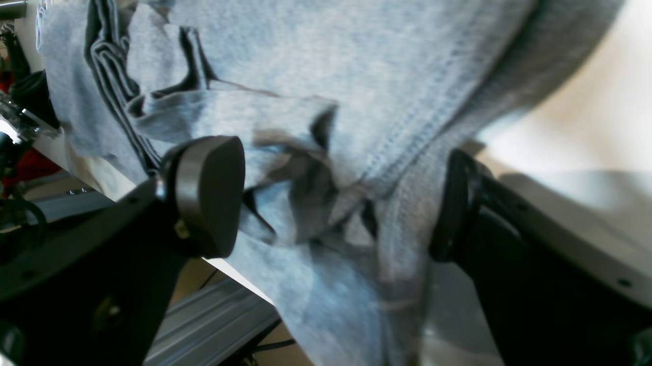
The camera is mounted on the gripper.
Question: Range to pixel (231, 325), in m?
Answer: About 0.329 m

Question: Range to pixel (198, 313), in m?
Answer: About 0.321 m

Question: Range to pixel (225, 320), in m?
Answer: About 0.329 m

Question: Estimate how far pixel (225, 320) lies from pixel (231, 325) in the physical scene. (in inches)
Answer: About 0.4 in

